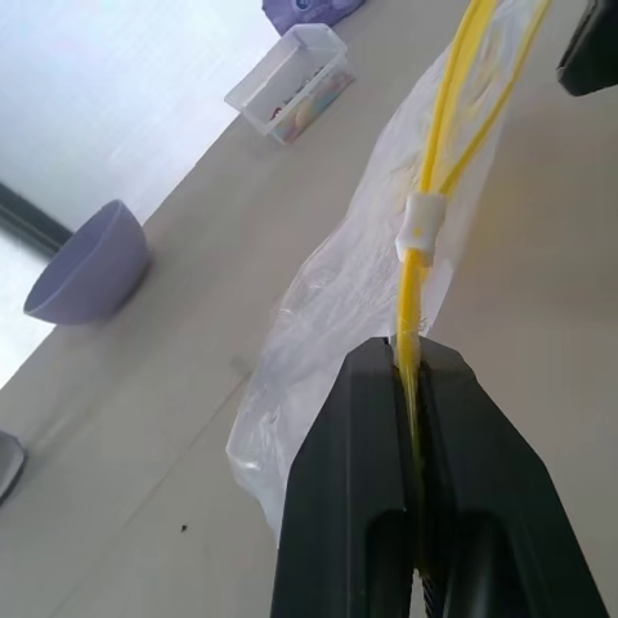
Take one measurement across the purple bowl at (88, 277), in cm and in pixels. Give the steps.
True size ≈ 12.2 cm
Edge pixels: (46, 320), (141, 226)
Size in the image = √((141 − 46)² + (320 − 226)²) = 134 px
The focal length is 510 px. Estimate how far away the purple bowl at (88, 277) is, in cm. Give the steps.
Depth = focal length × true size ÷ size in the image = 510 × 12.2 ÷ 134 = 46.4 cm
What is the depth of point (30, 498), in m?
0.382
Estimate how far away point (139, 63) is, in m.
0.763
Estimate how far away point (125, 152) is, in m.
0.802
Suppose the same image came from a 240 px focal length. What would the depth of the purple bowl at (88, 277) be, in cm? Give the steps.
Depth = focal length × true size ÷ size in the image = 240 × 12.2 ÷ 134 = 21.9 cm
